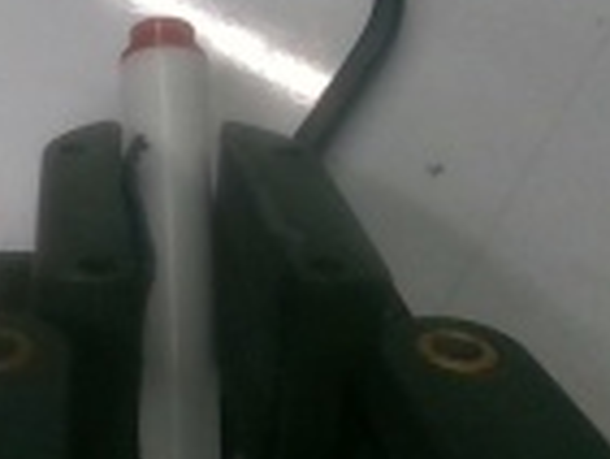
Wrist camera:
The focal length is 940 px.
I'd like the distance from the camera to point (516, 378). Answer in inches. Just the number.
3
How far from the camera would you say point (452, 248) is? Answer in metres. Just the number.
0.12
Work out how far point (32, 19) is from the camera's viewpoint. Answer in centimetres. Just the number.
13
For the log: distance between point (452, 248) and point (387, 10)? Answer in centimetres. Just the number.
3
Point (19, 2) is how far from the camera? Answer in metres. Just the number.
0.13
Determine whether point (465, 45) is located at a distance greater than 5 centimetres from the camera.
Yes.
